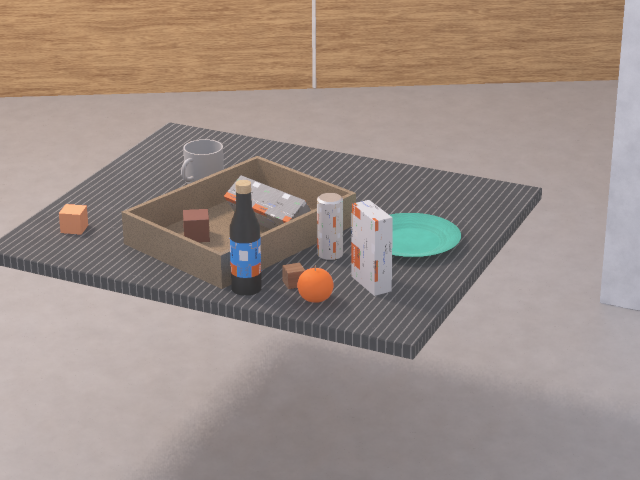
Q1. The bottle located at <245, 244> is how far from the cube located at <196, 225>, in m?
A1. 0.27 meters

Q2. The spot at pixel <222, 165> or the block located at <292, 274>: which one is farther away from the camera?
A2. the spot at pixel <222, 165>

Q3. If you stretched a string from the spot at pixel <94, 180> straight to the block located at <292, 274>, how long would it be, in m?
A3. 0.71 meters

Q4. How far from the camera would you say the spot at pixel <151, 97> is, in m?
A4. 5.70 meters

Q5. What's the as-the-crow-flies distance from the spot at pixel <411, 232> to the spot at pixel <151, 97>, in m?
A5. 2.59 meters

Q6. Tell me the distance from the viewpoint to the bottle located at <245, 244>. Measure in m.
A6. 3.00 meters

